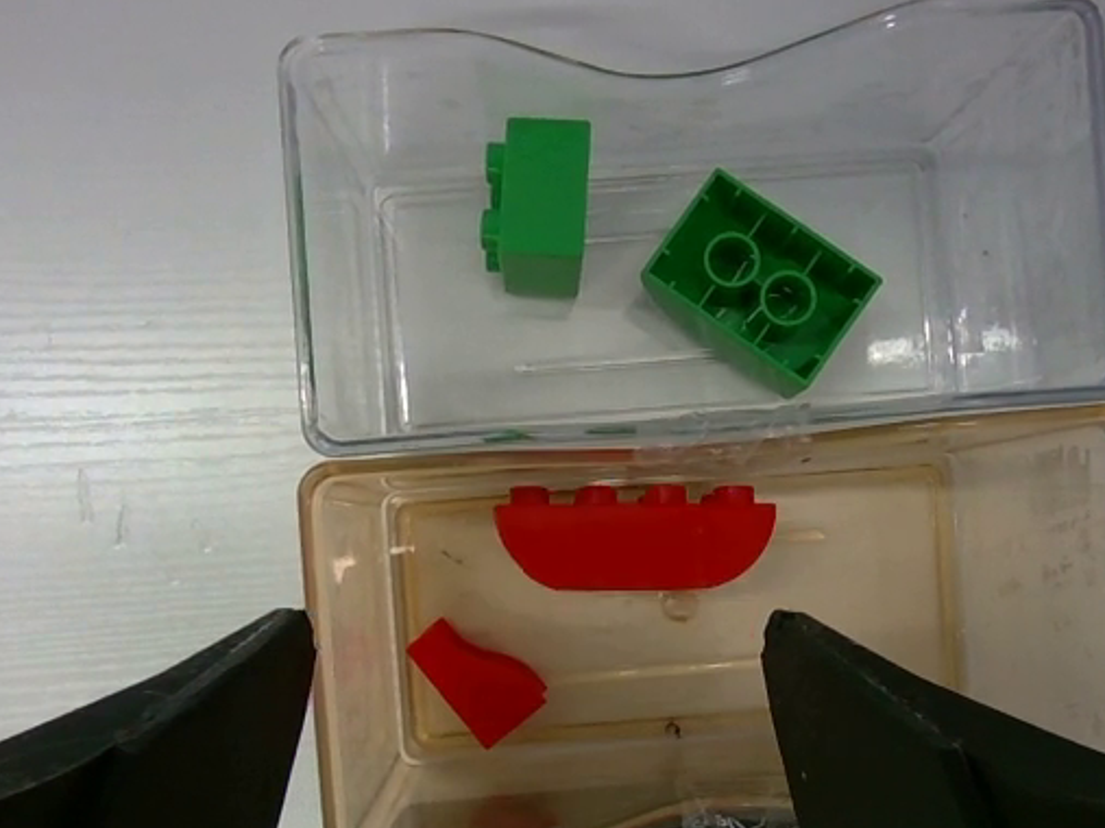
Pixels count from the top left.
**What width must the gripper clear to close on the green brick seen at (742, 273)? Use a full sentence.**
Width-wise, the green brick seen at (742, 273) comes in at 4.7 centimetres.

**What's the camera depth reading for the green brick seen at (742, 273)? Use a full sentence.**
The z-distance from the camera to the green brick seen at (742, 273) is 20.9 centimetres.

